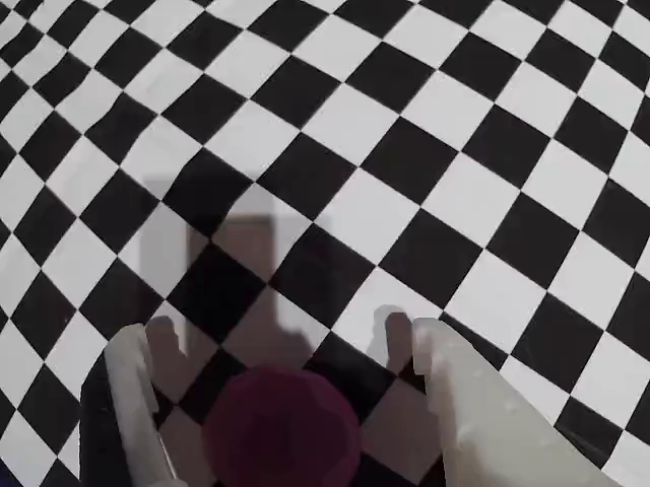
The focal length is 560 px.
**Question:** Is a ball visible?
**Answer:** Yes

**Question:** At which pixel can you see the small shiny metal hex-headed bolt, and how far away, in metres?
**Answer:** No small shiny metal hex-headed bolt visible

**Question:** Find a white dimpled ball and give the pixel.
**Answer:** No white dimpled ball visible

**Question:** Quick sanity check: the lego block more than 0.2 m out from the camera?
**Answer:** Lego block not found

